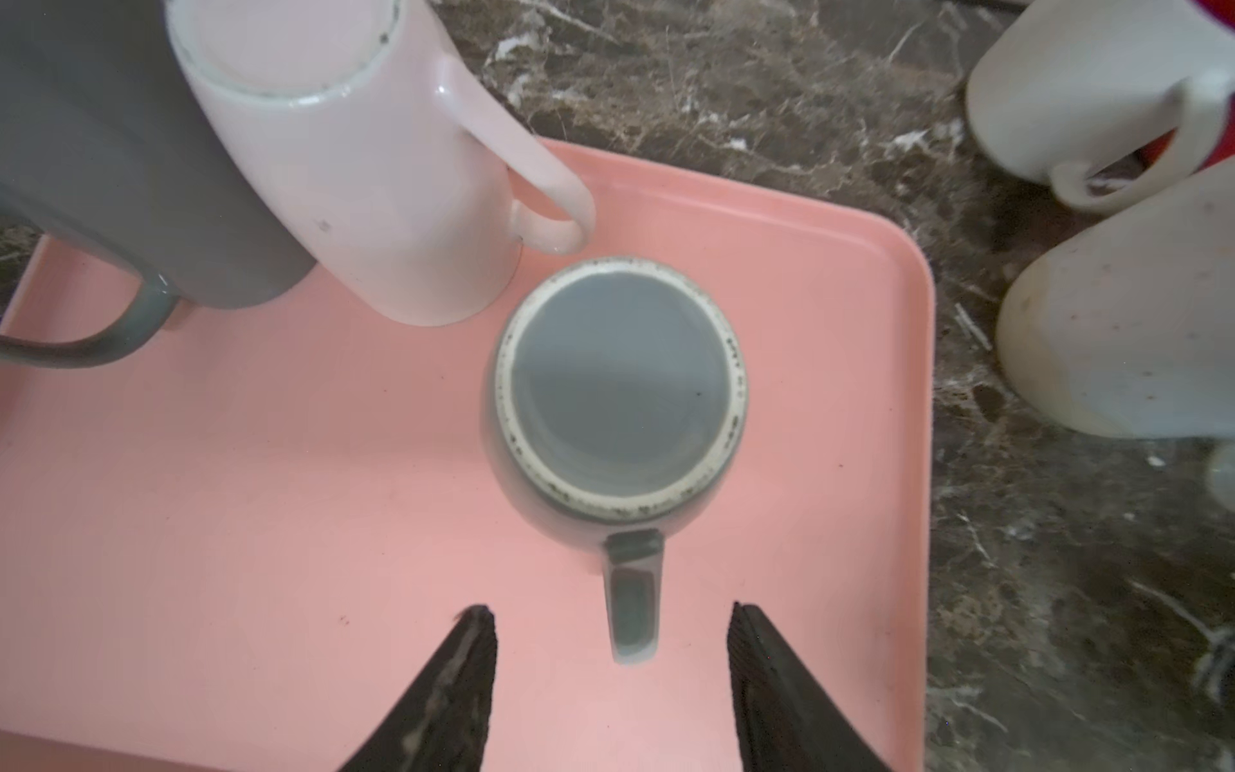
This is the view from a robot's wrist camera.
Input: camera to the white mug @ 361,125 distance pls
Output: Maybe 105 millimeters.
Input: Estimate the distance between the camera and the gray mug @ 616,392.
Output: 92 millimeters or so.
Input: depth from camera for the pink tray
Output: The depth is 171 millimeters.
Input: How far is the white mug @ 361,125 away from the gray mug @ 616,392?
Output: approx 88 millimeters
